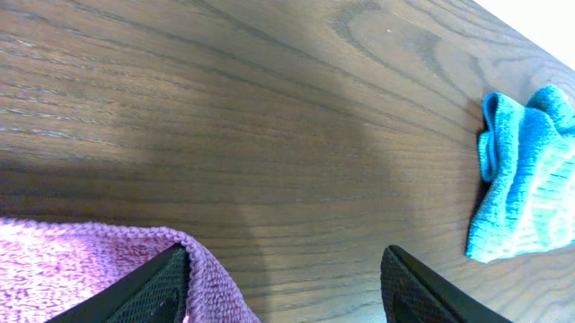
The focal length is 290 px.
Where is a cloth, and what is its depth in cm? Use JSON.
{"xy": [524, 219], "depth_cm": 24.6}
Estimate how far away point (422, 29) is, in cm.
25.0
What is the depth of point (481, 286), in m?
0.25
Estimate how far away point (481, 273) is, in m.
0.25
